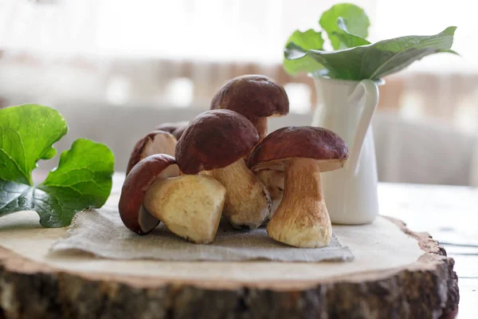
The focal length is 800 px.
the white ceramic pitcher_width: 6.2 centimeters.
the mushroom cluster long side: 18.9 centimeters.
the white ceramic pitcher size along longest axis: 14.2 centimeters.
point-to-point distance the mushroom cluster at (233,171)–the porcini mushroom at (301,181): 6.1 centimeters.
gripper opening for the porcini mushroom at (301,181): 7.5 centimeters.
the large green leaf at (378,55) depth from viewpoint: 75.2 centimeters.
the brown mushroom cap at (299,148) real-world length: 7.8 centimeters.
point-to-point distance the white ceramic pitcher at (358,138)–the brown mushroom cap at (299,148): 12.6 centimeters.
